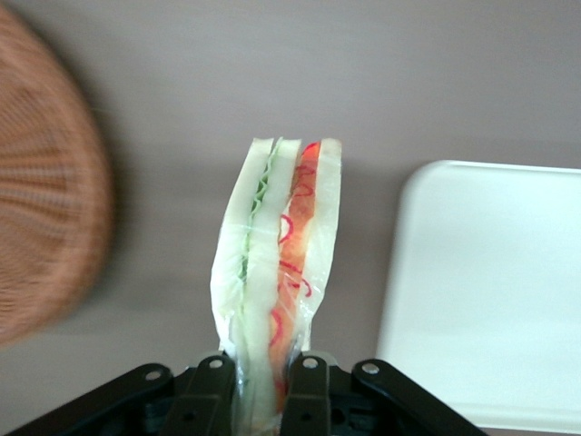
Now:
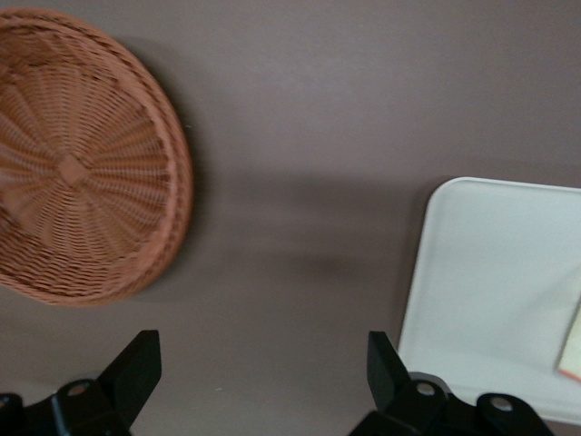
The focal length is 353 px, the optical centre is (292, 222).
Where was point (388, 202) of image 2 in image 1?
[356, 195]
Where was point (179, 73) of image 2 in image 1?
[79, 39]
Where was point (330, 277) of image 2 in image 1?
hidden
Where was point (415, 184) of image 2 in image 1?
[388, 172]
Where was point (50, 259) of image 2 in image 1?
out of view
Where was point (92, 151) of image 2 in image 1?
out of view
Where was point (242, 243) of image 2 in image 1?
[183, 255]
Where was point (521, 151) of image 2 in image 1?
[510, 126]
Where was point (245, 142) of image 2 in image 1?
[175, 128]
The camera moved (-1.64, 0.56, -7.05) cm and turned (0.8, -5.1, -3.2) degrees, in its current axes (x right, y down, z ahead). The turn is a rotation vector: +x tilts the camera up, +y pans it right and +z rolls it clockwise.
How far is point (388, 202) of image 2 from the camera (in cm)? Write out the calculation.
Same point in image 1: (356, 195)
Lens distortion: small
Without the rotation = (356, 195) rotated by (-0.8, 5.1, 3.2) degrees = (390, 204)
Disparity in x = 390 - 388 = 2 px, too small to triangulate
Estimated depth ≈ 36.7 cm
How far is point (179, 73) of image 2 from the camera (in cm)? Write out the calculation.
Same point in image 1: (79, 39)
Lens distortion: small
Without the rotation = (79, 39) rotated by (-0.8, 5.1, 3.2) degrees = (131, 43)
Disparity in x = 131 - 179 = -48 px
Pixels from centre = 131 - 292 = -161 px
Depth = (focal length · move right - pixels from centre · move ahead) / disparity = (353 · (-1.64) - (-161) · (-7.05)) / (-48) = (-578.92 - 1135.05) / (-48) = -1713.97 / (-48) = 35.7 cm
